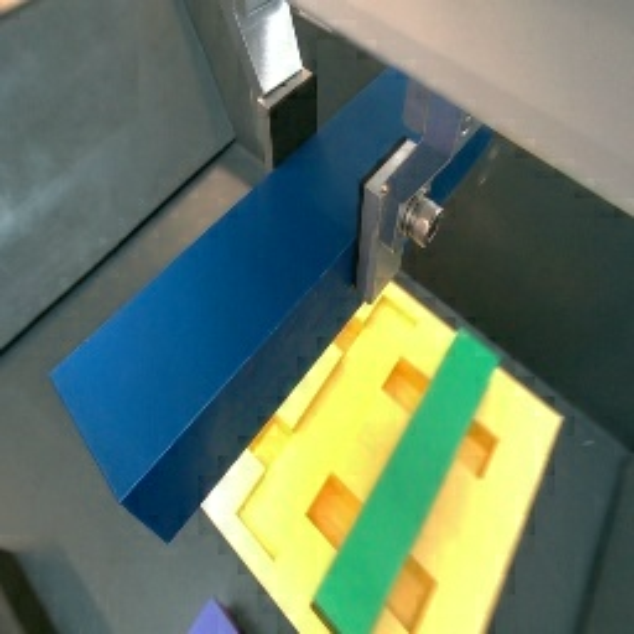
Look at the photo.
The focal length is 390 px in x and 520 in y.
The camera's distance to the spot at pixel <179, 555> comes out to 32.7cm.
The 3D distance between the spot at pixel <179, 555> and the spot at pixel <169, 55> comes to 44.7cm.
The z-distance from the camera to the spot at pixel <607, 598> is 30.3cm.
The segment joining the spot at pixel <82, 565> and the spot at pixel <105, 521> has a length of 2.9cm.
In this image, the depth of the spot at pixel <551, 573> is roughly 32.5cm.
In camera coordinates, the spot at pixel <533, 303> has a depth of 36.7cm.
